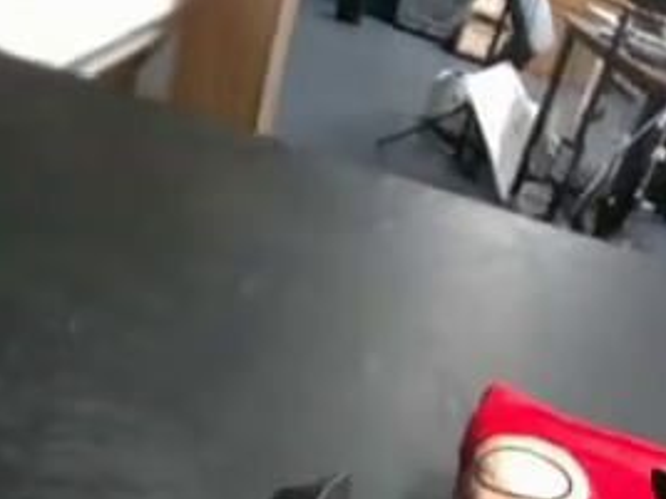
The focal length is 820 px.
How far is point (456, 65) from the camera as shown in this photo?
5437 millimetres

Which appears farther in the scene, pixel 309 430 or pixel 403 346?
pixel 403 346

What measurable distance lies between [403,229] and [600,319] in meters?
0.134

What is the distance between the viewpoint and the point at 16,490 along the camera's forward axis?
0.830 ft

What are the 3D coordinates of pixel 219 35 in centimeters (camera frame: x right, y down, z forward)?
(-13.8, -27.2, 110.3)

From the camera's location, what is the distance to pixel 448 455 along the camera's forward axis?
0.318 meters

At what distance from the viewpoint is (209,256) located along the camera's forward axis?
415mm

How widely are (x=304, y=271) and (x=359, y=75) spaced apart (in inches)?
160.24

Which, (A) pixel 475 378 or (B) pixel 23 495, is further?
(A) pixel 475 378

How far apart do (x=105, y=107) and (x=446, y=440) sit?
0.340 m

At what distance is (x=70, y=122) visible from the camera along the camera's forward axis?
1.701ft

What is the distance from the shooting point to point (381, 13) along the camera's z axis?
6315 mm

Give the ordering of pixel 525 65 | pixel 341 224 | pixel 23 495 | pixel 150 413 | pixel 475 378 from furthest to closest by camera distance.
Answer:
1. pixel 525 65
2. pixel 341 224
3. pixel 475 378
4. pixel 150 413
5. pixel 23 495

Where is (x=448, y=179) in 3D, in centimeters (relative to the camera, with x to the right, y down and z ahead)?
(47.2, -27.7, 326.7)

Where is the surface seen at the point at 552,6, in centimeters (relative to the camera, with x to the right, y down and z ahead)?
(104.9, -115.5, 381.9)

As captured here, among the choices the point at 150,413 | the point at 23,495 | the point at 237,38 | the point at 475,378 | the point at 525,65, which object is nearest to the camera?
the point at 23,495

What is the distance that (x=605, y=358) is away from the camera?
43.0cm

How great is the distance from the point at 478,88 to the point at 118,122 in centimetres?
277.2

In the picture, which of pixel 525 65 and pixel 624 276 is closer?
pixel 624 276

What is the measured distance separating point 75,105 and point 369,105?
3.461m

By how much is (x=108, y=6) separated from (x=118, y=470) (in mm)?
672

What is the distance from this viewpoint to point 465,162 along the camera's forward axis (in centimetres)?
347.9

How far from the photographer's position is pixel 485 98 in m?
3.200
